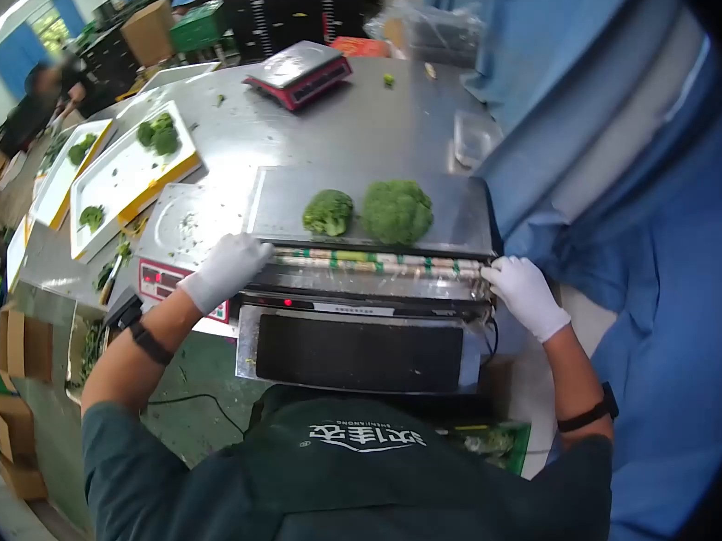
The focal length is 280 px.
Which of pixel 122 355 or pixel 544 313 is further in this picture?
pixel 544 313

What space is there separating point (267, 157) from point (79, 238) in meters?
0.757

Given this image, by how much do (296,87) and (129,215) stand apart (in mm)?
690

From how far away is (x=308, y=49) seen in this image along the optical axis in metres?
0.768

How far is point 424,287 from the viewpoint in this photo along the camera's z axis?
484 mm

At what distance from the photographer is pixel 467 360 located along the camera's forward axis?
51.2 cm

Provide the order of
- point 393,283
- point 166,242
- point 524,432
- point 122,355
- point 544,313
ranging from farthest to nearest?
point 524,432, point 166,242, point 393,283, point 544,313, point 122,355

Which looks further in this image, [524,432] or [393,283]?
[524,432]

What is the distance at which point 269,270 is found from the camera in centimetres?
50.9

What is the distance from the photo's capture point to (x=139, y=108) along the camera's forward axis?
36.23 inches

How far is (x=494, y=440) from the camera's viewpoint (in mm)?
706

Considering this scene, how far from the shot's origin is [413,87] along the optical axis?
0.992 m

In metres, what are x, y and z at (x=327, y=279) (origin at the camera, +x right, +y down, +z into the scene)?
(-0.058, 0.015, 0.489)

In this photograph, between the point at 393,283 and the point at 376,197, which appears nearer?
the point at 376,197

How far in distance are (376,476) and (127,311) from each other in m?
0.368

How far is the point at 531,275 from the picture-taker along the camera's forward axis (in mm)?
397

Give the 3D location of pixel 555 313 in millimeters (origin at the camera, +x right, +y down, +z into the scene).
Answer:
(309, 70, 368)

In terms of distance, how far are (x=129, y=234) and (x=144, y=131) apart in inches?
16.00

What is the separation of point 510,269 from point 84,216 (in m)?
1.199

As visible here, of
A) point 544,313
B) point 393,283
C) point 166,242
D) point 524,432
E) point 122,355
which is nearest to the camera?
point 122,355

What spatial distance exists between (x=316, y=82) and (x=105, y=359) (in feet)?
3.112

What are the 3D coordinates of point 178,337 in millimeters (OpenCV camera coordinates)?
(-248, 95, 323)

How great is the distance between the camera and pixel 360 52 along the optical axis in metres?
1.156
